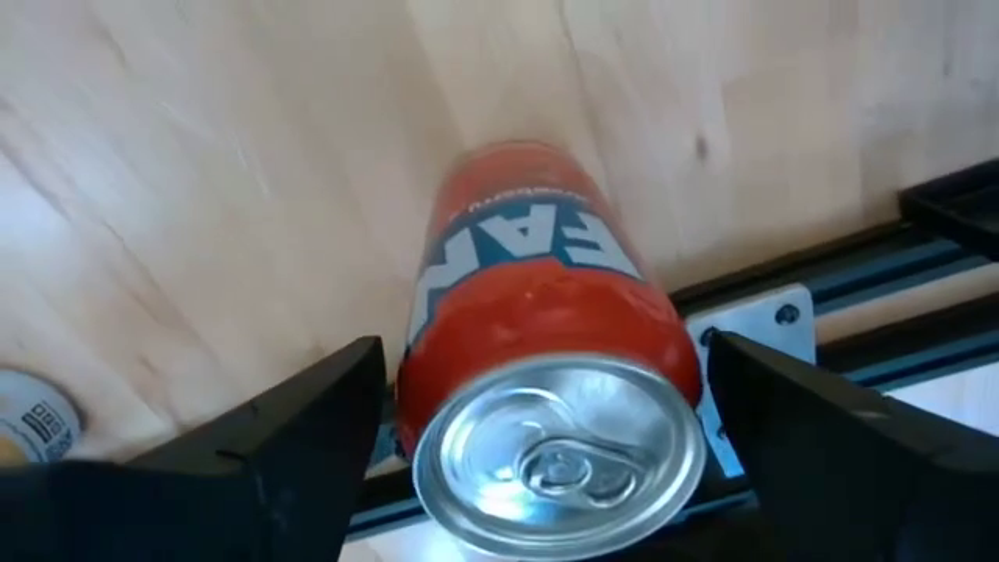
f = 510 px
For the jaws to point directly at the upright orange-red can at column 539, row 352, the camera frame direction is up.
